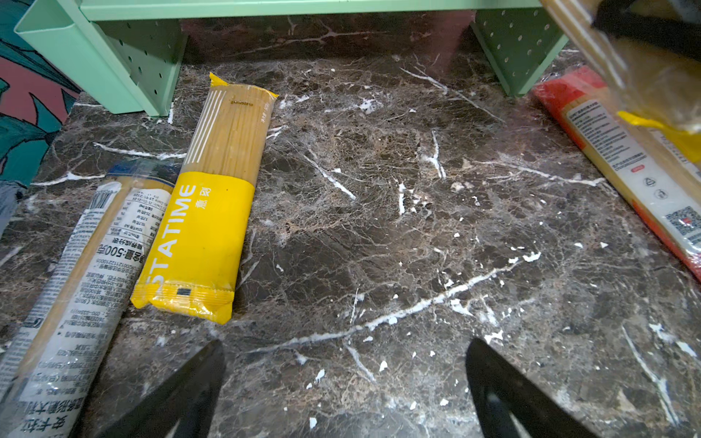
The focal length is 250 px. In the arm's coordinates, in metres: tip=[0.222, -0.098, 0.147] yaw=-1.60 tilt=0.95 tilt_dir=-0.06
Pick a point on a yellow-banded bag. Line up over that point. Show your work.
Yellow-banded bag: pixel (205, 227)
Where the gripper would land: (333, 352)
Error right in the image ≈ -0.123 m
Error up in the image ≈ 0.098 m
Image right, in the arm's axes = (cos(yaw), sin(yaw)) = (cos(-1.60), sin(-1.60)) = (-0.029, -1.000)
Image up, in the arm's axes = (-sin(yaw), cos(yaw)) = (1.000, -0.029)
Move = error right × image right + error up × image up = -0.123 × (-0.029, -1.000) + 0.098 × (1.000, -0.029) = (0.102, 0.120) m
New position = tip + move = (0.222, -0.098) + (0.102, 0.120) = (0.324, 0.022) m
Distance to move = √(0.102² + 0.120²) = 0.157 m
Lined up before moving (within 0.02 m)? 0.157 ≥ 0.02, so no
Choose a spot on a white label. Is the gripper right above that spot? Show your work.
White label: pixel (90, 274)
Where the gripper would land: (333, 352)
Error right in the image ≈ -0.208 m
Error up in the image ≈ 0.056 m
Image right, in the arm's axes = (cos(yaw), sin(yaw)) = (cos(-1.60), sin(-1.60)) = (-0.029, -1.000)
Image up, in the arm's axes = (-sin(yaw), cos(yaw)) = (1.000, -0.029)
Move = error right × image right + error up × image up = -0.208 × (-0.029, -1.000) + 0.056 × (1.000, -0.029) = (0.062, 0.206) m
New position = tip + move = (0.222, -0.098) + (0.062, 0.206) = (0.284, 0.108) m
Distance to move = √(0.062² + 0.206²) = 0.215 m
Lined up (within 0.02 m)? 0.215 ≥ 0.02, so no
